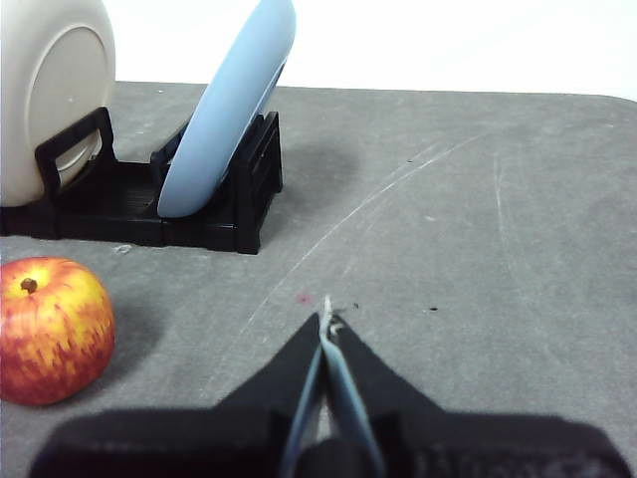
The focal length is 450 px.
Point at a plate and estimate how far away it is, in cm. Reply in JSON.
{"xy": [235, 97], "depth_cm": 26.9}
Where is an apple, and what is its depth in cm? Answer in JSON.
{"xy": [58, 326], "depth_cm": 21.4}
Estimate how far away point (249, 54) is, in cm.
26.6
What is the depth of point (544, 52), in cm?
67.5
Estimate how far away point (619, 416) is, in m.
0.239
